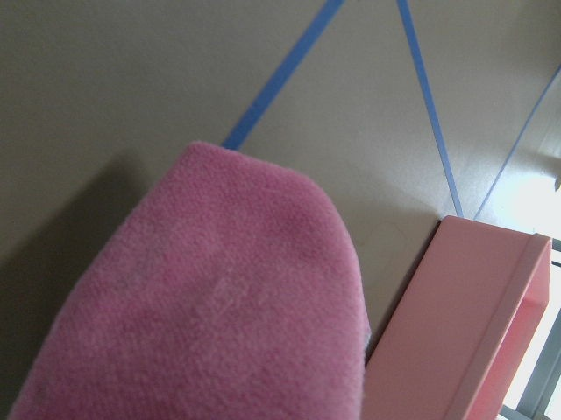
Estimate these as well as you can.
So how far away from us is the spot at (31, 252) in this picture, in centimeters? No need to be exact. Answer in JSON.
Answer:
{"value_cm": 15}
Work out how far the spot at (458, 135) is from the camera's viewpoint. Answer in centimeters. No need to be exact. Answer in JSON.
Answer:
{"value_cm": 41}
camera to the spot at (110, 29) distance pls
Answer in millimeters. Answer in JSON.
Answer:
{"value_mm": 150}
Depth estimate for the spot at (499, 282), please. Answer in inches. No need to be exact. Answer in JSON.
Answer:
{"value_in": 15}
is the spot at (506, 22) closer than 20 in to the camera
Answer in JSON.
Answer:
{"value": true}
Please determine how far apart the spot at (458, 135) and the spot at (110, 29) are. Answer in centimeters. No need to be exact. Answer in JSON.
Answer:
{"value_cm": 36}
